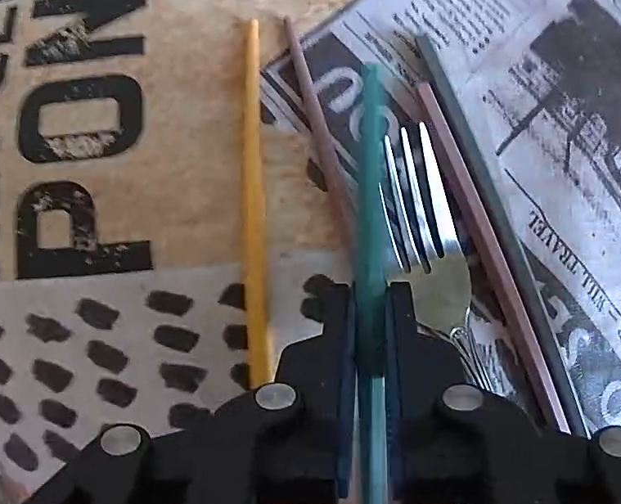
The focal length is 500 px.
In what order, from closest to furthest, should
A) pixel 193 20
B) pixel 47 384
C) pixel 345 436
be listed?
pixel 345 436 → pixel 47 384 → pixel 193 20

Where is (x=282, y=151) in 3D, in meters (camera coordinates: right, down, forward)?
(-0.008, -0.028, 0.140)

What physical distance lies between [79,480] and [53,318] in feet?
0.222

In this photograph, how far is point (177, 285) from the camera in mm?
130

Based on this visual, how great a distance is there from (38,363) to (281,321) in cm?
6.8

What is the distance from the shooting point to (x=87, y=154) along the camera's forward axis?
0.429 feet

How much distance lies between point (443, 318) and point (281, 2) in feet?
0.364

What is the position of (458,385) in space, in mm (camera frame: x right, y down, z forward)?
(25, 24, 83)

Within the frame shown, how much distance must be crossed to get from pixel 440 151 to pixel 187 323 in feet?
0.292

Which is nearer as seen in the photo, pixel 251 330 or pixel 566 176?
pixel 251 330

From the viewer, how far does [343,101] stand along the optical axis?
146mm

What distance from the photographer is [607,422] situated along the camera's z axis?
0.461ft

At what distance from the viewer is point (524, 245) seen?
0.479ft

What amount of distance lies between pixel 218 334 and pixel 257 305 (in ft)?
0.042

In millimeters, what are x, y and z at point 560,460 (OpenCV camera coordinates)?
(39, 35, 70)

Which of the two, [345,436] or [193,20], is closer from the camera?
[345,436]

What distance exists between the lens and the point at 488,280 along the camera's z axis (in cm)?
14.3

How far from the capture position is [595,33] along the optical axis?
0.167 m

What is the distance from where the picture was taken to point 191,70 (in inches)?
5.50

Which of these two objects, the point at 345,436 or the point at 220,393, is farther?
the point at 220,393

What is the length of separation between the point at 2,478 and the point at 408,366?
4.59 inches

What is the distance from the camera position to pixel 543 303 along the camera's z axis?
14.4 centimetres

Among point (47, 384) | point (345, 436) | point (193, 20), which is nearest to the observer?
point (345, 436)
